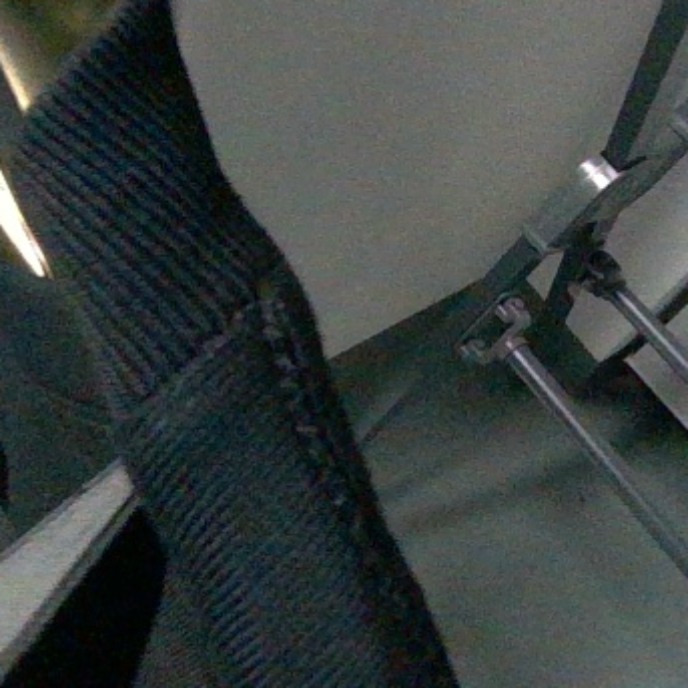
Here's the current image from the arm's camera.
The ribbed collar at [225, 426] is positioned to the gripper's left.
